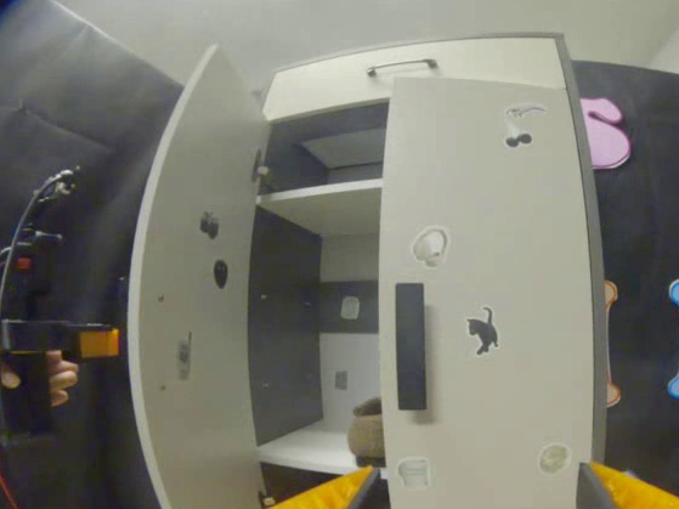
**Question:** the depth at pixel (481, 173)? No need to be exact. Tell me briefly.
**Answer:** The camera sees pixel (481, 173) at a depth of 41 cm.

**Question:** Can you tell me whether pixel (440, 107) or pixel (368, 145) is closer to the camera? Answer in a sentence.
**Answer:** In this photo, of pixel (440, 107) and pixel (368, 145), the one closer to the camera is pixel (440, 107).

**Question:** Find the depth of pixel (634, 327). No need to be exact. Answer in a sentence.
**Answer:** In this image, the depth of pixel (634, 327) is roughly 62 cm.

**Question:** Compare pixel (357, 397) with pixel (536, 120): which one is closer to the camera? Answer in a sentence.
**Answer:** Comparing pixel (357, 397) and pixel (536, 120), the smaller distance from the camera belongs to pixel (536, 120).

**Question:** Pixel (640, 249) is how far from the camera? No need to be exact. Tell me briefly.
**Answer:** Measured from the camera, pixel (640, 249) is 63 cm away.

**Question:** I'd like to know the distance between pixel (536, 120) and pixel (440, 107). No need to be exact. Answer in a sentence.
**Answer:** The real-world distance between pixel (536, 120) and pixel (440, 107) is approximately 12 cm.

